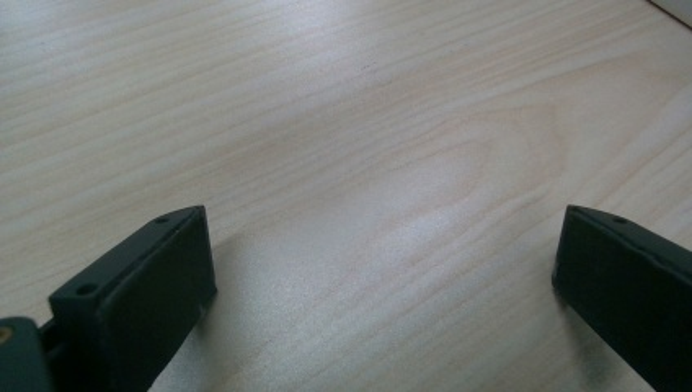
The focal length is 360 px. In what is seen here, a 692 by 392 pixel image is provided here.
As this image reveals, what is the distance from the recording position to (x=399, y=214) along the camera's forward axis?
0.146 metres

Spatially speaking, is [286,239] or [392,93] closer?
[286,239]

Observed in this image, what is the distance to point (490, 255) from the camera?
13.8cm

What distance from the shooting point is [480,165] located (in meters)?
0.157

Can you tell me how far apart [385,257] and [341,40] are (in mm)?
123

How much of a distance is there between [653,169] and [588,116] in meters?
0.036

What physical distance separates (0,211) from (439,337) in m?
0.181

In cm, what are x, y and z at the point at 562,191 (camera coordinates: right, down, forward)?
(9.3, -0.2, 15.1)

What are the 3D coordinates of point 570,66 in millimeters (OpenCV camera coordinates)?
(118, -69, 185)

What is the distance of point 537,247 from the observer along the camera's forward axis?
140 millimetres

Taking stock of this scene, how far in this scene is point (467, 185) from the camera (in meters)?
0.152

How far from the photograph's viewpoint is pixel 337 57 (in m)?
0.186

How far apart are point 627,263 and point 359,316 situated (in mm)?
81

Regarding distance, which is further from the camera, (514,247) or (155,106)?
(155,106)

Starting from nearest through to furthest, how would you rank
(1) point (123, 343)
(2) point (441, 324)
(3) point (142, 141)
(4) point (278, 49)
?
(1) point (123, 343), (2) point (441, 324), (3) point (142, 141), (4) point (278, 49)

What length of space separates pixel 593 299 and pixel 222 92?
169 mm

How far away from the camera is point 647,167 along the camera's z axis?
15.7 cm

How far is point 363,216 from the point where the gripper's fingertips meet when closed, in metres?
0.032

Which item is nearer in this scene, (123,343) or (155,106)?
(123,343)

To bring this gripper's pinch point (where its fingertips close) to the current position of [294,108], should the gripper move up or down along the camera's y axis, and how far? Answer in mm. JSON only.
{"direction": "up", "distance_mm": 49}

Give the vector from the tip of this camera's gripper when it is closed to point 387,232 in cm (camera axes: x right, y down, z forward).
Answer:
(0.7, 0.7, 2.8)

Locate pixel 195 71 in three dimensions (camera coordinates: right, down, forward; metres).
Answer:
(-0.078, -0.064, 0.181)

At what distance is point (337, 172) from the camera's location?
0.154 metres

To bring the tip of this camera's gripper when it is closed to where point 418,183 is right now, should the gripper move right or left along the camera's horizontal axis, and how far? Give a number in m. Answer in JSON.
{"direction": "right", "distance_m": 0.021}

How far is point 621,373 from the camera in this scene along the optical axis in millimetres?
100

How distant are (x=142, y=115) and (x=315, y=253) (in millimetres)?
109

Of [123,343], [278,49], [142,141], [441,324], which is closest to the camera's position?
[123,343]
